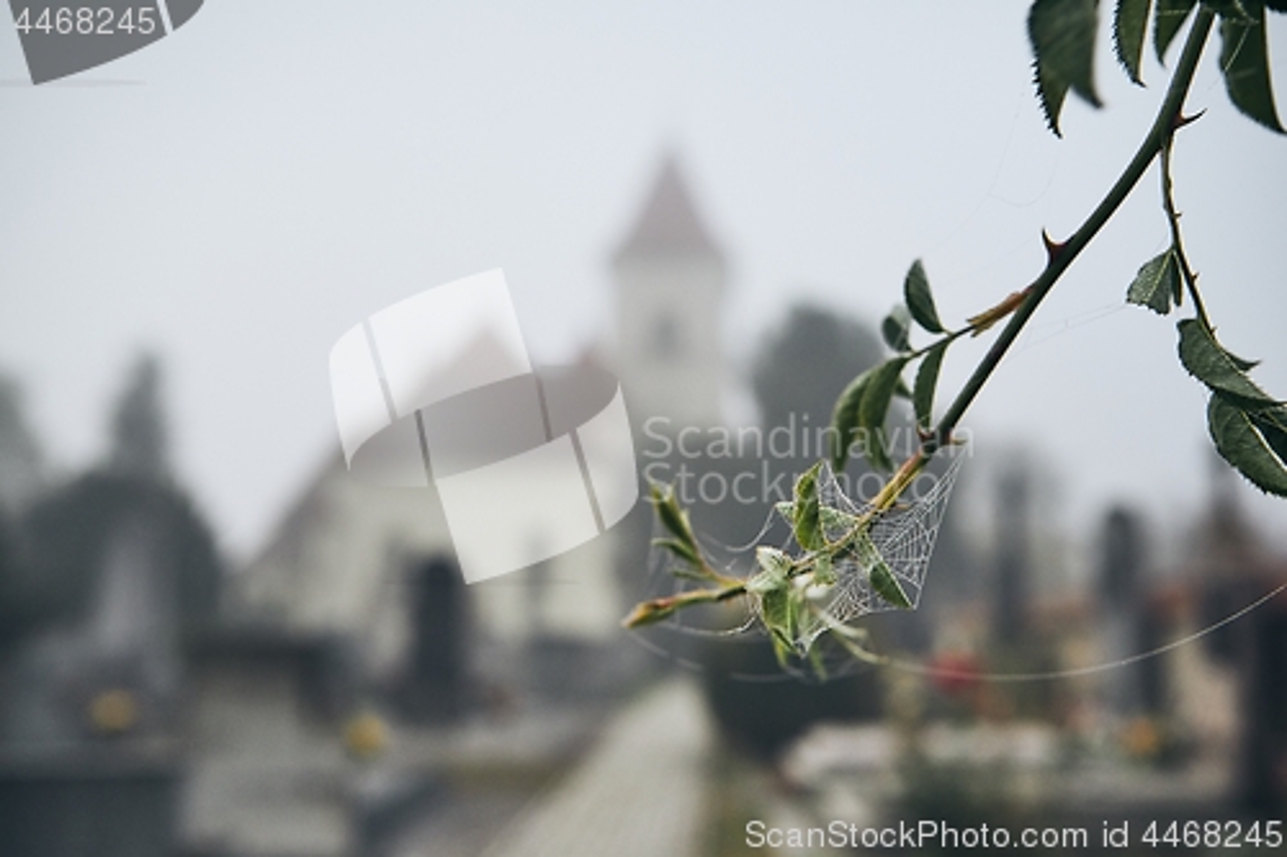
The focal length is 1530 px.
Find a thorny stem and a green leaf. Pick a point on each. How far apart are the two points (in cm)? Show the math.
Thorny stem: at (1015, 310), depth ≈ 45.6 cm
Green leaf: at (879, 413), depth ≈ 45.6 cm
Difference across the image ≈ 5.1 cm
Depth difference = 45.6 - 45.6 = 0.0 cm
Straight-line distance = sqrt(difference across the image^2 + depth difference^2) = sqrt(5.1^2 + 0.0^2) = 5.1 cm
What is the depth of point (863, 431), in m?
0.456
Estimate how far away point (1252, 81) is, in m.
0.405
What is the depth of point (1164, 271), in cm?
47.7
